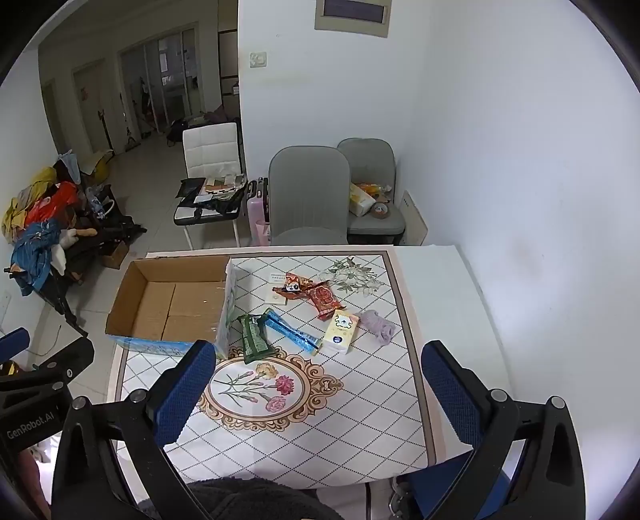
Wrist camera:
(1) which one is more distant pixel (135, 122) or pixel (451, 147)
Solution: pixel (135, 122)
(2) How far does the camera sit from pixel (335, 392)? No need to be exact.
Solution: 0.5 meters
(3) Work out how far pixel (451, 147) is from pixel (335, 392). No need to be exact.
Solution: 1.0 meters
(4) Is pixel (432, 315) more than 1 meter from where the picture was taken? Write 1 for yes and 0 for no.
Solution: 0
(5) Report the depth value at pixel (265, 174). No need to be exact.
Solution: 1.5 meters
(6) So how far is pixel (363, 177) from pixel (265, 174)? No need to be exact.
Solution: 0.6 meters
(7) I need to know if pixel (386, 236) is closer than 0.78 meters to the camera. Write 1 for yes and 0 for no.
Solution: 0
(8) Let me know the depth of pixel (363, 177). No need to be exact.
Solution: 1.4 meters
